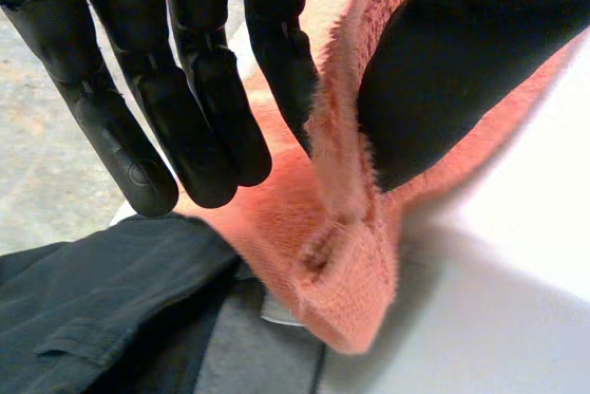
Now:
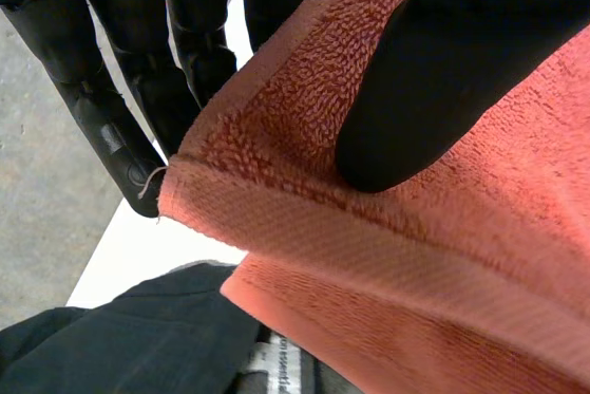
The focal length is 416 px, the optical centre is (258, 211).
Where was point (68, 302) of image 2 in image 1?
hidden
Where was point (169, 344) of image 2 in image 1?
[160, 250]
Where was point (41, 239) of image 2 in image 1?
[66, 193]
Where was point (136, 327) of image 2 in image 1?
[131, 241]
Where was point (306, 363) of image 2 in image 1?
hidden
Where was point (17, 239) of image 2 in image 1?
[41, 190]
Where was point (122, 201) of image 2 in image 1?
hidden
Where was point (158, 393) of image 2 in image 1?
[136, 288]
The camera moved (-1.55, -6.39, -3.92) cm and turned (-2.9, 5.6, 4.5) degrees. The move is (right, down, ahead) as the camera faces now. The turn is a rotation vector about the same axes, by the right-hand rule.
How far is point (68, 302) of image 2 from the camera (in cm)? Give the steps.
Match in image 1: hidden, so can't triangulate
Depth ≈ 57.9 cm
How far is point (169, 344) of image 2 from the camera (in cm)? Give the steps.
Match in image 1: (160, 250)
Lens distortion: small
With the camera's turn undone = (160, 250) rotated by (2.9, -5.6, -4.5) degrees = (119, 239)
Shift in y = 239 - 344 = -105 px
Pixels from centre = 239 - 211 = 28 px
Depth = (focal length × move down - pixels from centre × move ahead) / shift = (416 × (-6.39) - 28 × (-3.92)) / (-105) = (-2658.24 - (-109.76)) / (-105) = -2548.48 / (-105) = 24.3 cm
